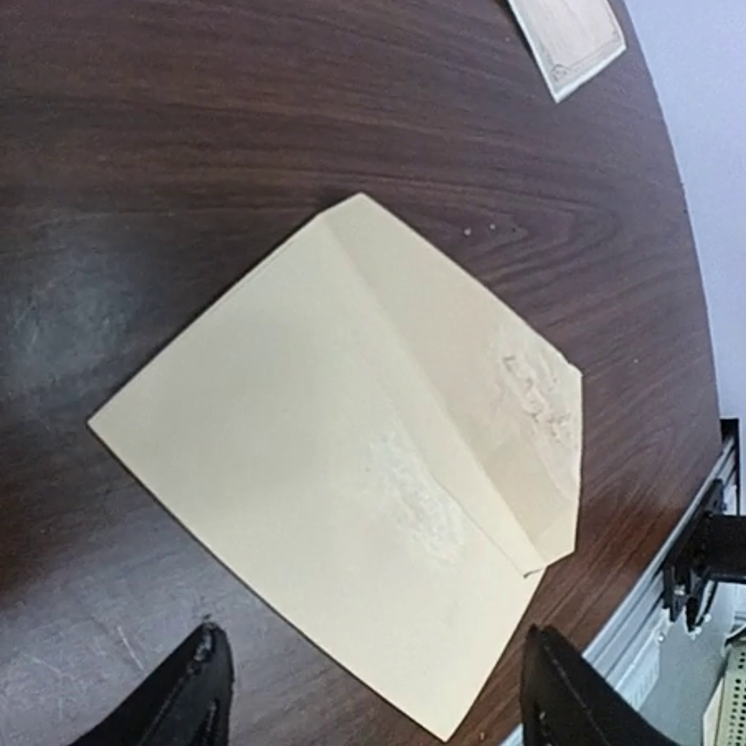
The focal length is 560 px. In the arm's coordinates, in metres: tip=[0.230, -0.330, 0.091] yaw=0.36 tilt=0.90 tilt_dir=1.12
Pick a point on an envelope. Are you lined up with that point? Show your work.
Envelope: pixel (358, 428)
Spot straight below the gripper: (187, 568)
Offset right in the image ≈ 0.067 m
Offset up in the image ≈ 0.045 m
Image right, in the arm's axes = (cos(yaw), sin(yaw)) = (cos(0.36), sin(0.36)) = (0.936, 0.352)
Image up, in the arm's axes = (-sin(yaw), cos(yaw)) = (-0.352, 0.936)
Move = offset right × image right + offset up × image up = 0.067 × (0.936, 0.352) + 0.045 × (-0.352, 0.936) = (0.047, 0.066) m
Target = tip + move = (0.230, -0.330) + (0.047, 0.066) = (0.277, -0.264) m
Length of the move = √(0.047² + 0.066²) = 0.081 m
Lined up (within 0.02 m)? 0.081 ≥ 0.02, so no
